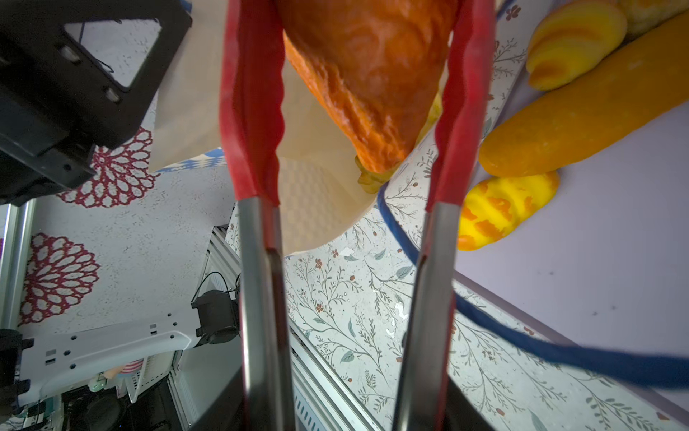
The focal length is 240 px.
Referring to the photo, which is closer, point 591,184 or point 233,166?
point 233,166

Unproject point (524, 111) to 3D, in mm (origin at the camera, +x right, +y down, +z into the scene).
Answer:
(189, -96, 249)

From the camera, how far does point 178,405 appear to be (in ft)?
2.59

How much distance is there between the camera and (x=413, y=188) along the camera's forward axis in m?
0.37

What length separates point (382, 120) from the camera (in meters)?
0.10

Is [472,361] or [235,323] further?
[235,323]

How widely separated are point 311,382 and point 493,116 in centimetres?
51.0

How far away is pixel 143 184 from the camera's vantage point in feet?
1.90

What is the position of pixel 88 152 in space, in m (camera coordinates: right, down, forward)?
(-0.131, -0.028, 0.124)

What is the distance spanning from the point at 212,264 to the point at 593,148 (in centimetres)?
83.7

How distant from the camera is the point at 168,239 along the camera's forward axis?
666 millimetres

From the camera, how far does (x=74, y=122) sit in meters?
0.12

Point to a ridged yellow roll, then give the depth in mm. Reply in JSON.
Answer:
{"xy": [500, 208], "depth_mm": 262}

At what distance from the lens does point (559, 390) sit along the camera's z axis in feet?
0.82

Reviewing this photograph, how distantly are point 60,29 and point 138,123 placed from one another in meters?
0.04

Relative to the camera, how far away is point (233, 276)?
25.66 inches

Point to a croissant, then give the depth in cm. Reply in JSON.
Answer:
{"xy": [574, 40], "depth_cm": 22.0}

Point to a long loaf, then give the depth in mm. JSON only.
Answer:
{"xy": [581, 111], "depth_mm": 218}

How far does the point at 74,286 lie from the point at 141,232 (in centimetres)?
16.7

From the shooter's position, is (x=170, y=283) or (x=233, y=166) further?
(x=170, y=283)
